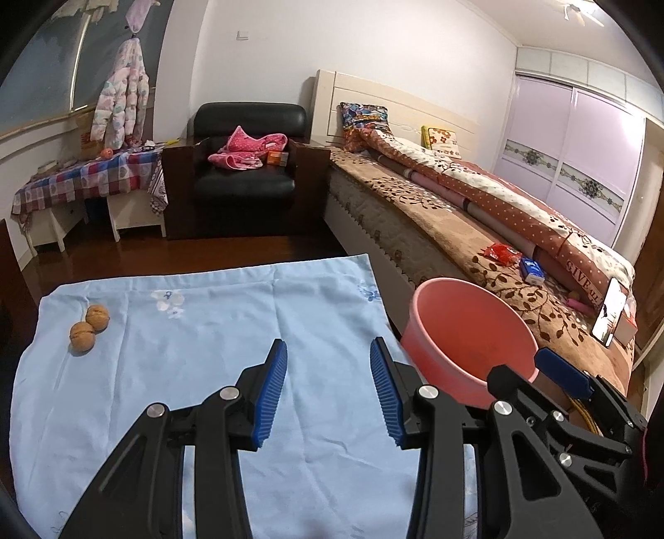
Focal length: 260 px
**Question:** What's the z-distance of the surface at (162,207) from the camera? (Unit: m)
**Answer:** 1.124 m.

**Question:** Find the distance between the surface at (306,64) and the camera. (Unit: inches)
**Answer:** 55.5 in.

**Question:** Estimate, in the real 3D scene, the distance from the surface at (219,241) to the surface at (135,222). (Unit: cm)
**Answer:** 58.3 cm.

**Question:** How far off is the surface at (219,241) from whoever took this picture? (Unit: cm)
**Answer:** 133.6 cm.

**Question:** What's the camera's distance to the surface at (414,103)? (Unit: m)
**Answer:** 1.693 m.

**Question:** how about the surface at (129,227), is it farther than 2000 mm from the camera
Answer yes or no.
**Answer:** No.

